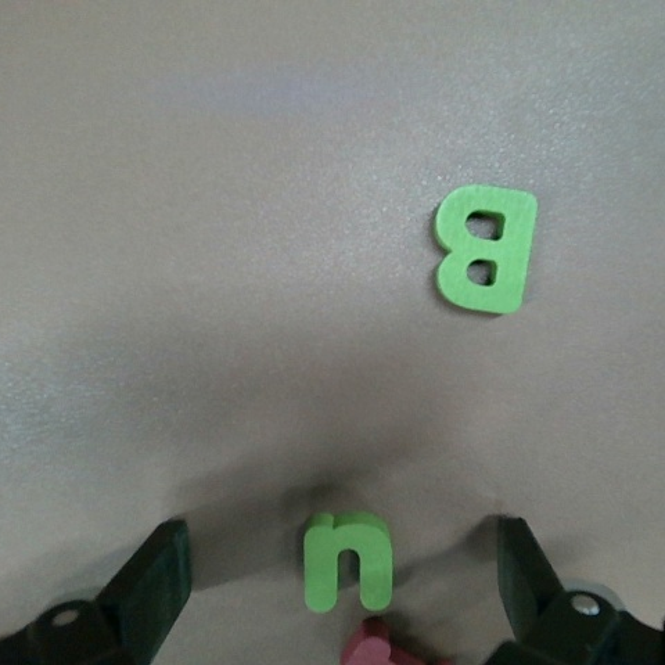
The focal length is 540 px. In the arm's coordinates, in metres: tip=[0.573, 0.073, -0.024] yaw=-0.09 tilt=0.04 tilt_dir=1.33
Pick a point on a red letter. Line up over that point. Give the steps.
Red letter: pixel (377, 644)
Spot straight below the gripper: (344, 529)
Error right in the image ≈ 0.010 m
Error up in the image ≈ -0.020 m
Image right, in the arm's axes = (cos(yaw), sin(yaw)) = (cos(-0.09), sin(-0.09)) = (0.996, -0.090)
Image up, in the arm's axes = (-sin(yaw), cos(yaw)) = (0.090, 0.996)
Move = error right * image right + error up * image up = 0.010 * (0.996, -0.090) + (-0.020) * (0.090, 0.996) = (0.008, -0.021) m
Target = tip + move = (0.573, 0.073) + (0.008, -0.021) = (0.581, 0.052) m
Length of the move = sqrt(0.008^2 + (-0.021)^2) = 0.022 m
Lined up before moving (within 0.02 m)? 0.022 >= 0.02, so no
